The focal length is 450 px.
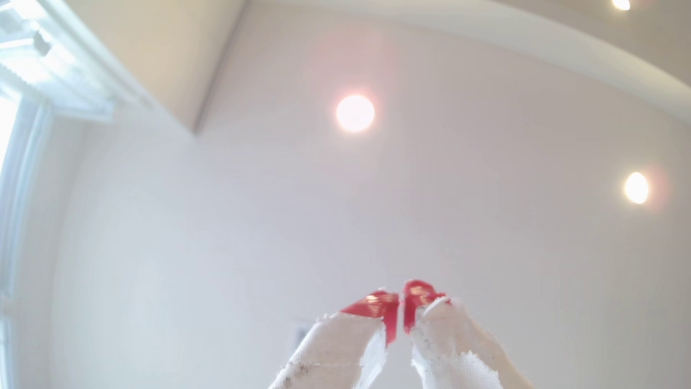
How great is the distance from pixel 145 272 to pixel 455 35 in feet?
2.455

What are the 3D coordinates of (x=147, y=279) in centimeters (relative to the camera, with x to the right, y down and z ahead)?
(-41.5, 14.7, 75.5)

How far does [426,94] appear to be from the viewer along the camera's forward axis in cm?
77.2

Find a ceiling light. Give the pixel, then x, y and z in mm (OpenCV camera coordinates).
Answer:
(354, 113), at (-14, -159, 772)

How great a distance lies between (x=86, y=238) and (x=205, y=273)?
315 mm

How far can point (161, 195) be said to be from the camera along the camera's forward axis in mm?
771

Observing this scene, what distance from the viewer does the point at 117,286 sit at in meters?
0.757

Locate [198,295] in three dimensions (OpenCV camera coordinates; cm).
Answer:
(-29.8, 16.7, 74.6)

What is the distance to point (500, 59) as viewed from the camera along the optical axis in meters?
0.779

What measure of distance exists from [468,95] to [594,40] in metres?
0.281

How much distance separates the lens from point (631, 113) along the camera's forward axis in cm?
76.1

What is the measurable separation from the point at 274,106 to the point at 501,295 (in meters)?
0.526

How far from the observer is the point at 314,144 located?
0.768m

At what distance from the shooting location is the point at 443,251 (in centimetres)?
73.6

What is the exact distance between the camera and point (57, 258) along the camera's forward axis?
779 millimetres
